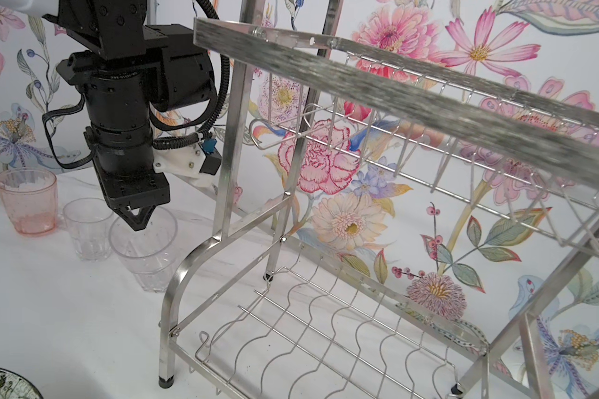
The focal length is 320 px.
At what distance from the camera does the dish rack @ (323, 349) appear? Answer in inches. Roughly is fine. 17 in
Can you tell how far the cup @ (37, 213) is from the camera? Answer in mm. 464 mm
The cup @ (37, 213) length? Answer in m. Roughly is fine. 0.10 m
